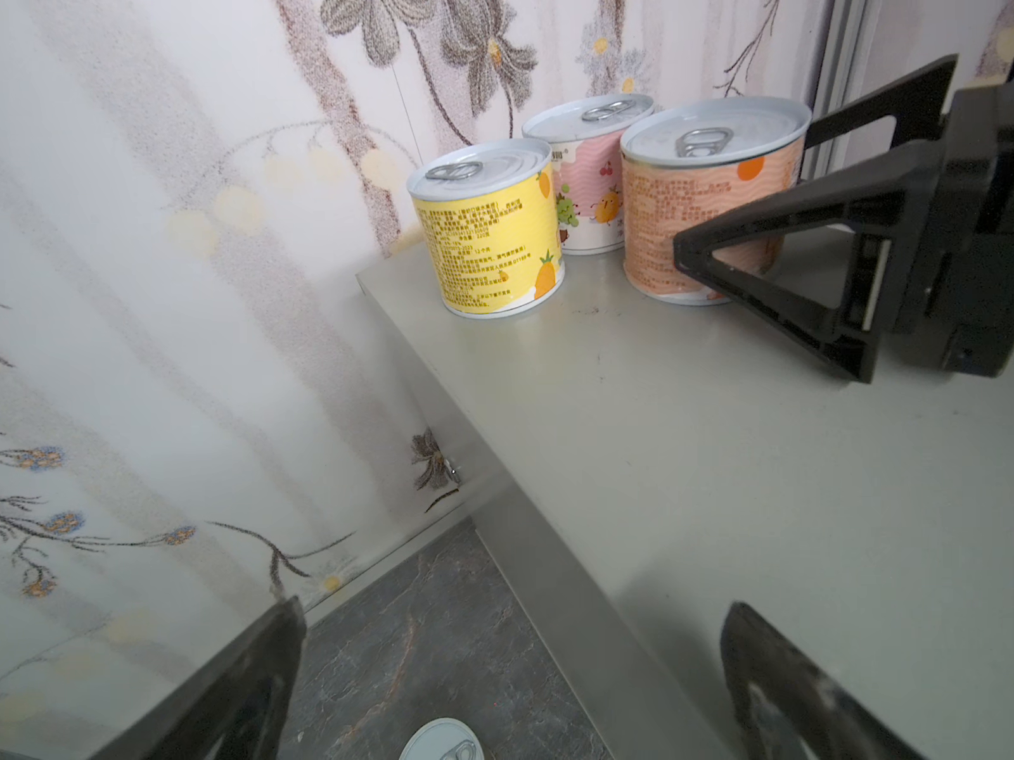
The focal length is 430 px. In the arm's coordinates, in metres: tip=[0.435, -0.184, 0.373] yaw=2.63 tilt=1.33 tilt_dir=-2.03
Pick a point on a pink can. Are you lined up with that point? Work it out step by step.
Pink can: pixel (588, 190)
Spot straight below the gripper: (525, 659)
Gap right in the picture ≈ 0.049 m
Gap up in the picture ≈ 0.198 m
Picture right, in the arm's axes = (cos(yaw), sin(yaw)) = (cos(2.63), sin(2.63)) = (-0.872, 0.490)
Picture up, in the arm's axes = (-sin(yaw), cos(yaw)) = (-0.490, -0.872)
Move = gap right × picture right + gap up × picture up = 0.049 × (-0.872, 0.490) + 0.198 × (-0.490, -0.872) = (-0.140, -0.149) m
Target = tip + move = (0.435, -0.184) + (-0.140, -0.149) = (0.295, -0.333) m
Length of the move = √((-0.140)² + (-0.149)²) = 0.204 m
Lined up (within 0.02 m)? 0.204 ≥ 0.02, so no
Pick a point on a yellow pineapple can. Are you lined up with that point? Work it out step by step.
Yellow pineapple can: pixel (490, 230)
Spot straight below the gripper: (525, 659)
Gap right in the picture ≈ -0.002 m
Gap up in the picture ≈ 0.153 m
Picture right, in the arm's axes = (cos(yaw), sin(yaw)) = (cos(2.63), sin(2.63)) = (-0.872, 0.490)
Picture up, in the arm's axes = (-sin(yaw), cos(yaw)) = (-0.490, -0.872)
Move = gap right × picture right + gap up × picture up = -0.002 × (-0.872, 0.490) + 0.153 × (-0.490, -0.872) = (-0.073, -0.134) m
Target = tip + move = (0.435, -0.184) + (-0.073, -0.134) = (0.362, -0.318) m
Length of the move = √((-0.073)² + (-0.134)²) = 0.153 m
Lined up (within 0.02 m)? 0.153 ≥ 0.02, so no
